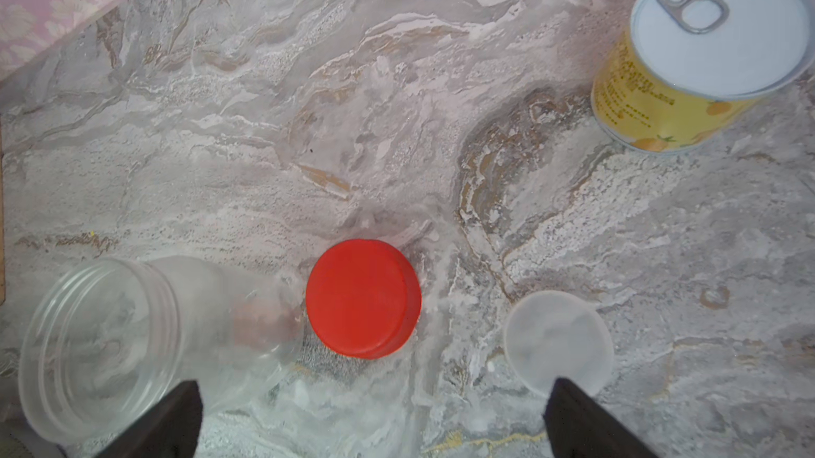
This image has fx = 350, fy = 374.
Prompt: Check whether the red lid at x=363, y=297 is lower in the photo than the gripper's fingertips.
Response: no

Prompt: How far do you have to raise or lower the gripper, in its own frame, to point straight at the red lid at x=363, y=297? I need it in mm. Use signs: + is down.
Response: 55

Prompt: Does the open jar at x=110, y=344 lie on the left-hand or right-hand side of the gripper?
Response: left

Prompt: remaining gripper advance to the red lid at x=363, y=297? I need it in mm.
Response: 102

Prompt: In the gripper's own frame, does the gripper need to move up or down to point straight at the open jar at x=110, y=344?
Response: down

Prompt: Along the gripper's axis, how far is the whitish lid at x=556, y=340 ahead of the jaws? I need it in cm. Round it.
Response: 9

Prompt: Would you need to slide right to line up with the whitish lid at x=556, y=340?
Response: yes

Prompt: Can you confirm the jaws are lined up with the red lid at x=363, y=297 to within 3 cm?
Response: no

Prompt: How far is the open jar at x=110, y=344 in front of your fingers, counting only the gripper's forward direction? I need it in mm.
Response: 40

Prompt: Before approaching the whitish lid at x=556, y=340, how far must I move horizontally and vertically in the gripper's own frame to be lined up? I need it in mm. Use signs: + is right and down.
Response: (106, 70)

